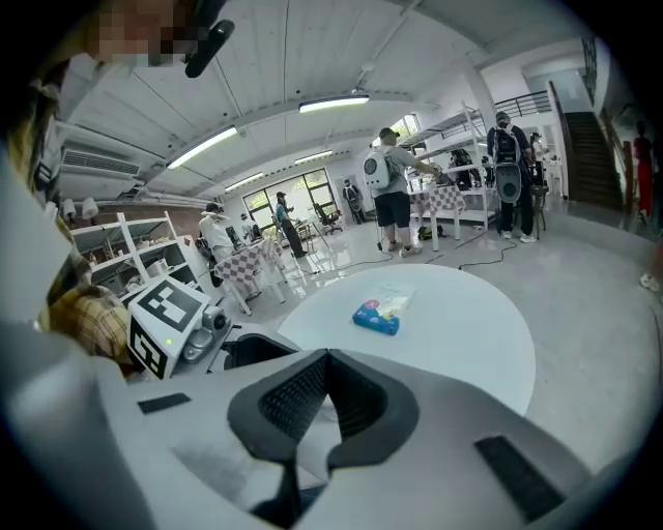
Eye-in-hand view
distance camera to point column 208, row 165 (meters) = 2.45
point column 391, row 319 z-depth (meters) = 0.25
point column 450, row 346 distance from viewpoint (meters) = 0.19
point column 226, row 296 z distance from camera (meters) = 2.88
point column 324, row 185 observed depth (meters) = 4.76
point column 430, row 204 camera range (meters) = 1.51
dist point column 422, row 270 to point column 208, row 165 (meters) = 4.21
point column 422, row 270 range from camera (meters) = 0.38
